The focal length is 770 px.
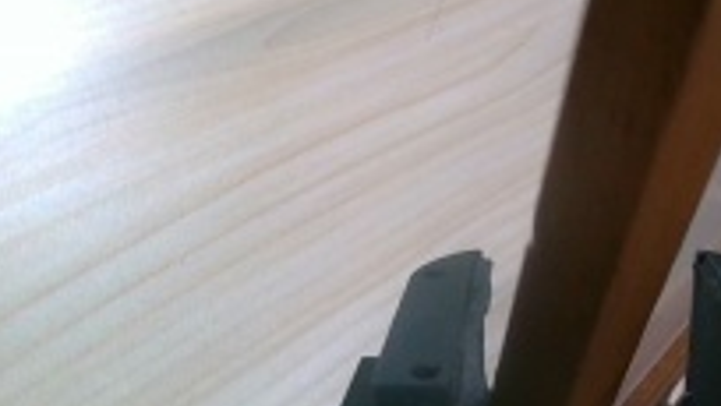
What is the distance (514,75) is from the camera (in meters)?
0.302

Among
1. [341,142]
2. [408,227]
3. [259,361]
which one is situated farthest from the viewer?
[341,142]

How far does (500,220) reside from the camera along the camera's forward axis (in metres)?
0.243

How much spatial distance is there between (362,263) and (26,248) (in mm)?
84

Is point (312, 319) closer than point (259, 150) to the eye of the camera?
Yes

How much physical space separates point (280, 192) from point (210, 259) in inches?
1.31

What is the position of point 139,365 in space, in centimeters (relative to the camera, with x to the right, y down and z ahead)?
(-5.1, 3.9, 19.1)

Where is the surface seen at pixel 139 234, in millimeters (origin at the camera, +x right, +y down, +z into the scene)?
(-57, 9, 220)

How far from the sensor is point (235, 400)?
0.187m

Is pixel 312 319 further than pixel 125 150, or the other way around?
pixel 125 150

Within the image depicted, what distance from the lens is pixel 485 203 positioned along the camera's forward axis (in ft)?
0.812

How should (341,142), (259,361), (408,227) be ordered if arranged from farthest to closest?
(341,142), (408,227), (259,361)

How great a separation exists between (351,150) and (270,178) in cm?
3.0

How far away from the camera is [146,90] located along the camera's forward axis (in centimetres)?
26.4

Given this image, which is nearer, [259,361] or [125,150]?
[259,361]

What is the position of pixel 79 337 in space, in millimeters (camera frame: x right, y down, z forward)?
(-65, 32, 195)

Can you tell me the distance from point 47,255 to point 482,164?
0.132 metres

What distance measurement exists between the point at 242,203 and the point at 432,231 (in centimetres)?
5.6

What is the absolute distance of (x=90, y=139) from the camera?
24.4cm

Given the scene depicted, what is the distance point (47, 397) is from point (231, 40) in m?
0.149

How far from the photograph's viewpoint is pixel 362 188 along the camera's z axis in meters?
0.244

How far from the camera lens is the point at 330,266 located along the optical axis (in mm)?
220

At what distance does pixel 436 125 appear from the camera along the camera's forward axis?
0.273m
